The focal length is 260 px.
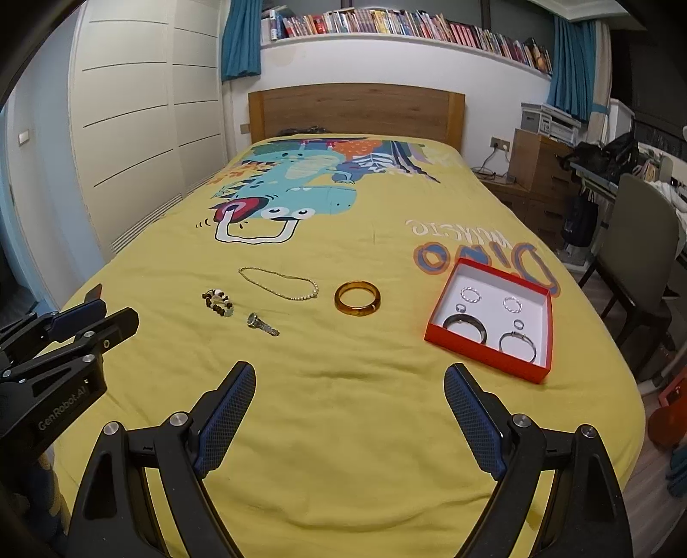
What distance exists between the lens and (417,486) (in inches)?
8.49

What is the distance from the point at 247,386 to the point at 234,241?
1.927 ft

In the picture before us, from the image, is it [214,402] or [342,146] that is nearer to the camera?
[214,402]

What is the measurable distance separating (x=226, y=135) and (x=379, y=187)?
1640 mm

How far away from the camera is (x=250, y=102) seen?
4.930 ft

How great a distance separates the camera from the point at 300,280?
0.486 metres

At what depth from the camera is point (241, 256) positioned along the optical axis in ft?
1.816

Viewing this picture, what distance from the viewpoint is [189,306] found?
437mm

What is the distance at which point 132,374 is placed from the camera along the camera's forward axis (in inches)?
12.33

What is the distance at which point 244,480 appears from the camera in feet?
0.723

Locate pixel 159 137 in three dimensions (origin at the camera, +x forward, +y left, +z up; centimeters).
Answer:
(100.5, 106.9, 87.9)

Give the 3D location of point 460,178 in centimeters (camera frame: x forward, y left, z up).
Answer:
(112.8, -54.3, 56.1)

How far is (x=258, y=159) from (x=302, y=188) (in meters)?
0.677

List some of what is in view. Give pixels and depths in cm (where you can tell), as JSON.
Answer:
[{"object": "small wristwatch", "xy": [263, 325], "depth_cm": 40.7}, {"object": "red box", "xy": [481, 355], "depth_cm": 33.5}, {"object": "chair", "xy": [640, 241]}, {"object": "beaded bracelet", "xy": [218, 301]}, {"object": "thin chain necklace", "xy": [279, 283]}, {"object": "amber bangle", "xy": [357, 298]}]

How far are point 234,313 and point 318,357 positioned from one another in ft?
0.587

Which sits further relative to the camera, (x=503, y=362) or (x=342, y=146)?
(x=342, y=146)

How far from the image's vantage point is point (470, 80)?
127.3 cm

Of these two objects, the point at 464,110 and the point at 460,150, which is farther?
the point at 460,150
